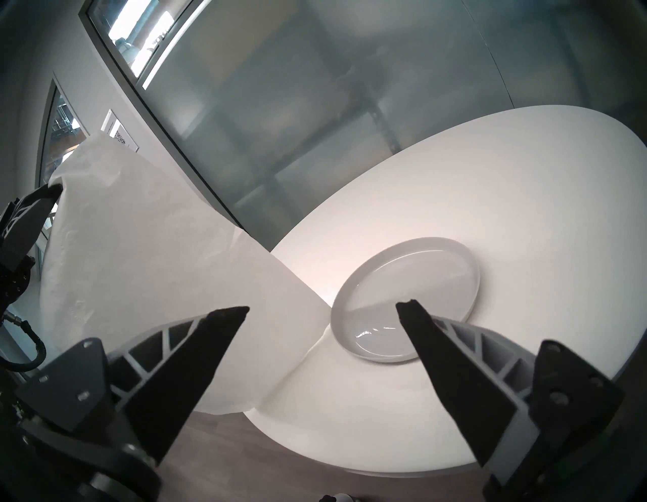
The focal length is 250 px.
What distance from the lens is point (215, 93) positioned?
3.314 feet

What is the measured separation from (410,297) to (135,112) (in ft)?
4.86

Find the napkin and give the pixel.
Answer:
(140, 245)

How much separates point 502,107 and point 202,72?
1207 mm

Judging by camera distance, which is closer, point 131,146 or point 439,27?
point 439,27

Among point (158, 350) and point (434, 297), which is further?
point (434, 297)

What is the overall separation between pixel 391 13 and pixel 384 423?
3.454ft

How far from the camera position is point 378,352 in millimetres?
250

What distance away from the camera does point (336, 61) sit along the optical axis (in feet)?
2.72

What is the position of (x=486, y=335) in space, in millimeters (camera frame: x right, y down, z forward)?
(52, 28, 70)

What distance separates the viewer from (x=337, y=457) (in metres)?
0.18

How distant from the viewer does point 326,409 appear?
0.23 m

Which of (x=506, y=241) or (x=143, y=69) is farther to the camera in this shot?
(x=143, y=69)

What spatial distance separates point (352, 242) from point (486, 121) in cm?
51.0

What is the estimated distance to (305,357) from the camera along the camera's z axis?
0.31 m

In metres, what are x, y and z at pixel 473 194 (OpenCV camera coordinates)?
(0.246, -0.080, 0.375)

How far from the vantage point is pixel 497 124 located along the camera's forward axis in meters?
0.54

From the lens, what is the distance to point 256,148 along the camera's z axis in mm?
1116
